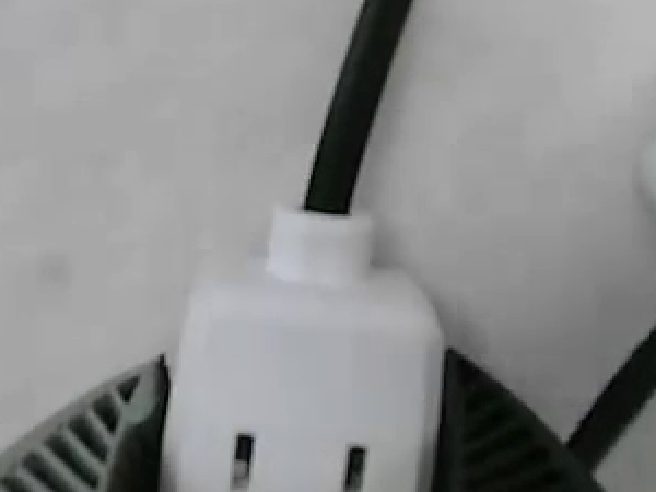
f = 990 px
point column 396, row 276 depth estimate: 11 cm.
distance camera to point column 151, row 329: 11 cm.
camera-to-point column 263, row 182 distance: 11 cm.
